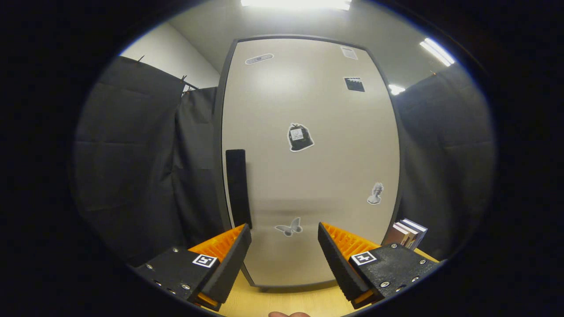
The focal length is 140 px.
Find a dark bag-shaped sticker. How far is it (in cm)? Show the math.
Position in the image: (300, 137)
Edge pixels: (288, 140), (308, 131)
Size in the image = sqrt((308 - 288)^2 + (140 - 131)^2) = 22 px
True size: about 3.8 cm
Depth = focal length * true size / size in the image = 140 * 3.8 / 22 = 24.2 cm
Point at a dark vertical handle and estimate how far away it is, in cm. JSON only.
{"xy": [237, 187], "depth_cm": 22.7}
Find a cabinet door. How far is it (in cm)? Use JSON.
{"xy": [308, 109], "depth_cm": 23.7}
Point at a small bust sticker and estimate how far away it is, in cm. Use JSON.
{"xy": [375, 193], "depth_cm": 24.7}
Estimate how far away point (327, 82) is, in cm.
23.3
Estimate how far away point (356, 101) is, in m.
0.235
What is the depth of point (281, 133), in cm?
23.9
